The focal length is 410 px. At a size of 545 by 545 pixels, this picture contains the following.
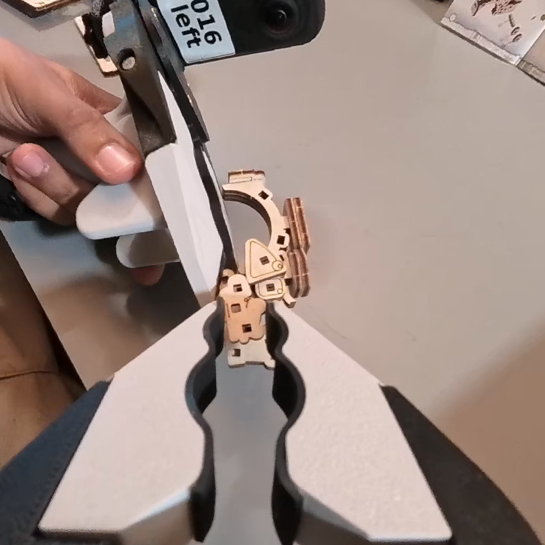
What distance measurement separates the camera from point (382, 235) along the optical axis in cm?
26.8

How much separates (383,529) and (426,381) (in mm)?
159

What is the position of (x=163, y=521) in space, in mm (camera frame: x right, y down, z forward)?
(-18, 41, 59)

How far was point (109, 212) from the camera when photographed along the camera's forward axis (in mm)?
178

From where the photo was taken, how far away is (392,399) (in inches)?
3.49

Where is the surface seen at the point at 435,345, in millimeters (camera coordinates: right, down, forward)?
(86, 42, 220)

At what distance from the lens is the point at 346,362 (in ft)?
0.330

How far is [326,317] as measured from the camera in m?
0.224

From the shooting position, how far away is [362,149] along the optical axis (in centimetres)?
31.9

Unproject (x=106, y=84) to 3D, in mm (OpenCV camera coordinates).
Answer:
(-131, -140, 340)

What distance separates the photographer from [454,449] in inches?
2.97

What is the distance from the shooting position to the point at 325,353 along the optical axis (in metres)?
0.103

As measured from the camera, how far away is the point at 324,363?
3.91 inches
